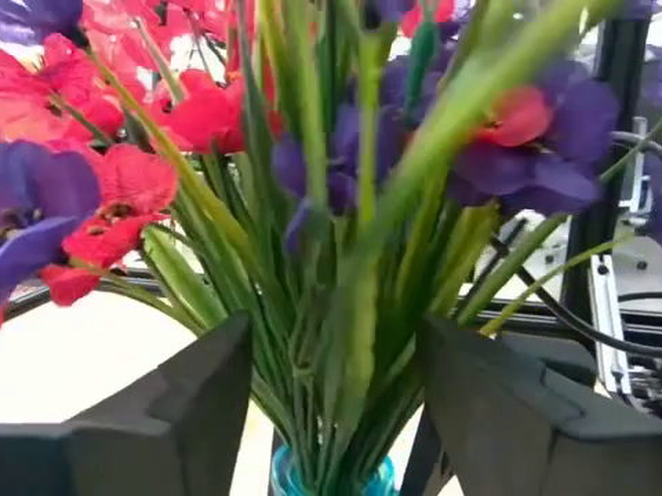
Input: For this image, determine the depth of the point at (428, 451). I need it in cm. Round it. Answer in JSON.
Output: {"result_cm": 18}
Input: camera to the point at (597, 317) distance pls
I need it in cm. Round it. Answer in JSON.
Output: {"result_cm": 50}
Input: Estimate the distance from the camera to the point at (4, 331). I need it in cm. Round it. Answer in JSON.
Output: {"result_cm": 54}
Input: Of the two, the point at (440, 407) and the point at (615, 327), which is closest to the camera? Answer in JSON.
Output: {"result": "point at (440, 407)"}
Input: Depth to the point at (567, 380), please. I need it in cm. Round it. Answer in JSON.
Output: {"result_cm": 7}
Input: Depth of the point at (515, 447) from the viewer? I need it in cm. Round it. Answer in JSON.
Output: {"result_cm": 7}
